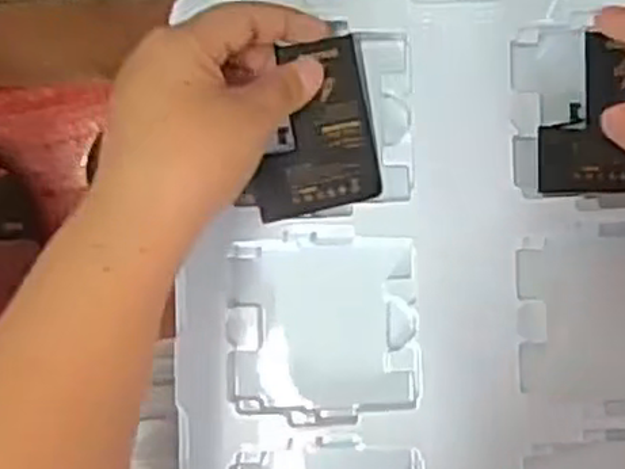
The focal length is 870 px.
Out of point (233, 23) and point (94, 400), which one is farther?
point (233, 23)

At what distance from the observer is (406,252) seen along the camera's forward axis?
0.417m

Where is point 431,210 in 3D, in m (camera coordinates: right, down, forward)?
(0.057, -0.011, 0.415)

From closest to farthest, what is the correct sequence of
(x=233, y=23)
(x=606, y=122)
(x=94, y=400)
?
(x=94, y=400) → (x=606, y=122) → (x=233, y=23)

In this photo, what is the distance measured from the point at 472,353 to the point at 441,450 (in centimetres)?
4.9

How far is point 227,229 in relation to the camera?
418 mm

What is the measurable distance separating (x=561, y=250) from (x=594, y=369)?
6.0cm

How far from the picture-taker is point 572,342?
41.0cm

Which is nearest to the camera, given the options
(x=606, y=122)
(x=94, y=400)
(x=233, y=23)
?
(x=94, y=400)

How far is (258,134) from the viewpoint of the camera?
369 mm

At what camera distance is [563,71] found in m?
0.418

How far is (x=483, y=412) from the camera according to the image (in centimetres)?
40.7

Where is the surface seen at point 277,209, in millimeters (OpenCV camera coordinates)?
(-16, -11, 416)

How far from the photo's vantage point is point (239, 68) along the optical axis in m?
0.408

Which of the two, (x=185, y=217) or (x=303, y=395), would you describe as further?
(x=303, y=395)

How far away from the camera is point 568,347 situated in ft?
1.344

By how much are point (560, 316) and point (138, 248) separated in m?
0.205

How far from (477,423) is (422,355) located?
0.042 metres

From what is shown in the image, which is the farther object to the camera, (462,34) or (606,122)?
(462,34)

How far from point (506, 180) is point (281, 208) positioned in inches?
4.25

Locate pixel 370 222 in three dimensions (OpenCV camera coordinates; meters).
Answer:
(0.028, -0.005, 0.418)

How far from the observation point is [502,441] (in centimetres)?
40.7

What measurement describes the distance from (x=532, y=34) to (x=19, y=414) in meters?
0.287
